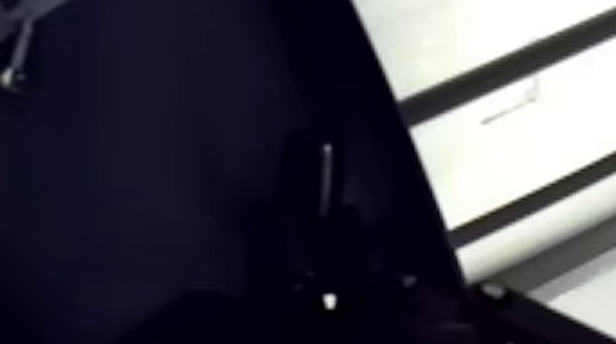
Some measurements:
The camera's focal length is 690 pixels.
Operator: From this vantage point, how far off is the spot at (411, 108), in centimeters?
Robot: approx. 19.0cm
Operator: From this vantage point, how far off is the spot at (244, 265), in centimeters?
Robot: approx. 18.9cm
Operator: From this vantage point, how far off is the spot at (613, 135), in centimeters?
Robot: approx. 20.8cm
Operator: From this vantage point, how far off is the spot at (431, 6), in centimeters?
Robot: approx. 17.1cm
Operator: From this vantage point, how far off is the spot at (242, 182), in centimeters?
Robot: approx. 17.7cm
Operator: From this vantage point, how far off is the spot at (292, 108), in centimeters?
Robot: approx. 17.0cm
